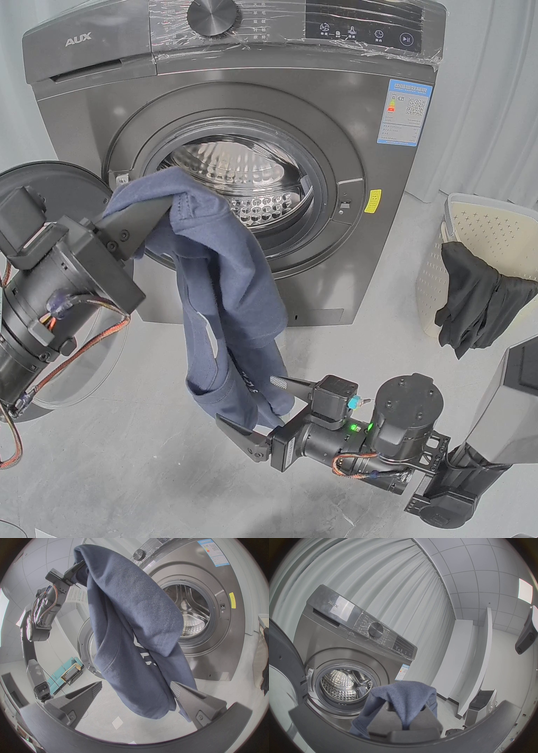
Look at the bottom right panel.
Seen from the camera, the spot at column 458, row 685 lies at a depth of 5.9 feet.
The distance between the lens and the spot at column 338, row 637 is 0.7 feet.
The segment joining the spot at column 431, row 586 and the spot at column 338, row 637 has a length of 5.9 feet.
